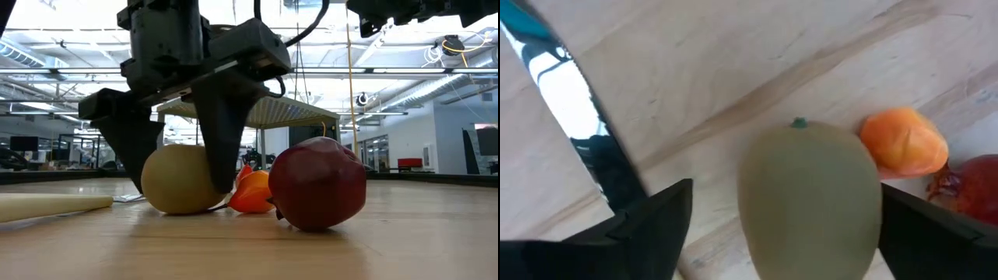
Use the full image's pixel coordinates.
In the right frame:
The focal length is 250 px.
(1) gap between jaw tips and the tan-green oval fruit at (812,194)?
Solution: about 33 mm
